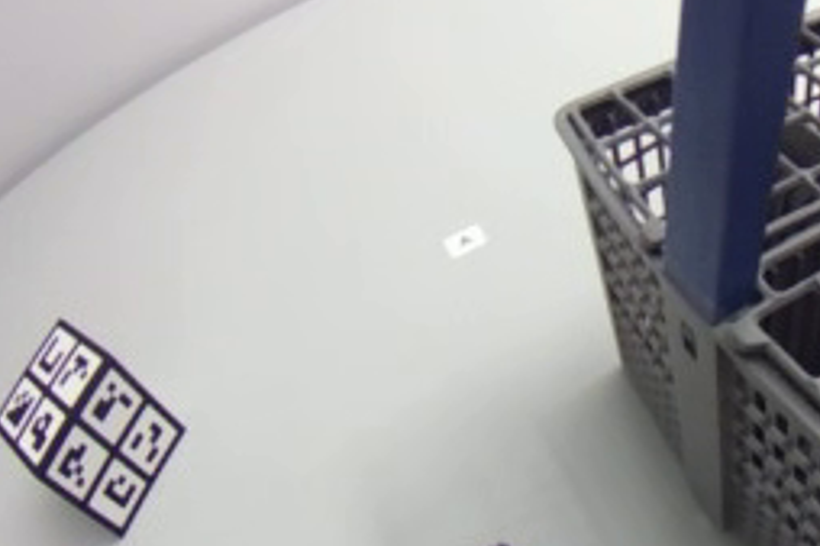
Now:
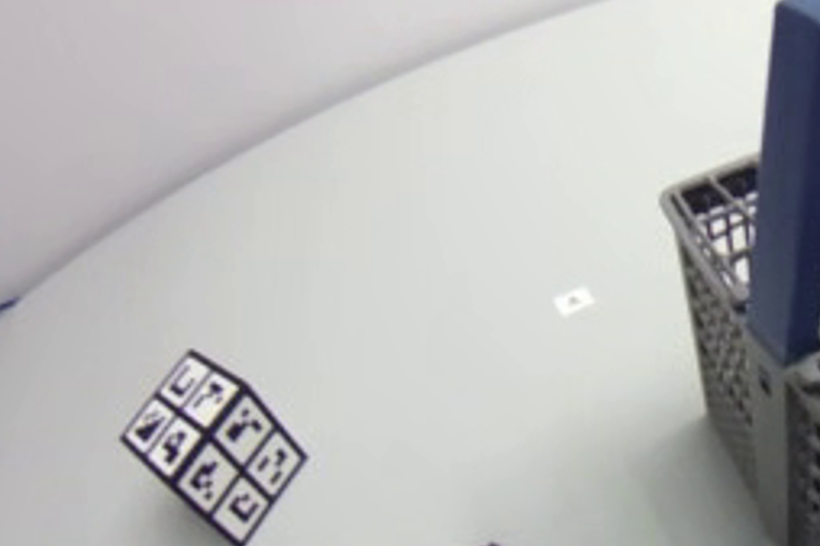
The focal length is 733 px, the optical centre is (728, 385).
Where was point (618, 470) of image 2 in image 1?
[524, 431]
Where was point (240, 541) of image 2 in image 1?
[120, 527]
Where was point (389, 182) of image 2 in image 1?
[277, 118]
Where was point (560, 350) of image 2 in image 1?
[457, 295]
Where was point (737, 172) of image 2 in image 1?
[648, 84]
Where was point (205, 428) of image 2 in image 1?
[70, 407]
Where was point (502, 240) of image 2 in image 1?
[394, 174]
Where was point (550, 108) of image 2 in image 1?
[450, 29]
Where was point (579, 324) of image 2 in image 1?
[471, 267]
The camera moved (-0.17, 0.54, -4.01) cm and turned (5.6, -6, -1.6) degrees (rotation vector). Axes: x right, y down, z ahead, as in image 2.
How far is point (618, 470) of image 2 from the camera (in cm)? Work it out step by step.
Match in image 1: (524, 431)
Lens distortion: small
Corrected for the turn = (524, 431) rotated by (-5.6, 6, 1.6) degrees = (601, 497)
Shift in y = 497 − 470 = 27 px
Pixels from centre = 497 − 385 = 112 px
Depth = (focal length × move down − pixels from centre × move ahead) ÷ shift = (733 × 0.54 − 112 × (-4.01)) ÷ 27 = (395.82 − (-449.12)) ÷ 27 = 844.94 ÷ 27 = 31.3 cm
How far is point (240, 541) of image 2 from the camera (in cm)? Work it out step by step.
Match in image 1: (120, 527)
Lens distortion: too large to triangulate
Depth ≈ 28.6 cm
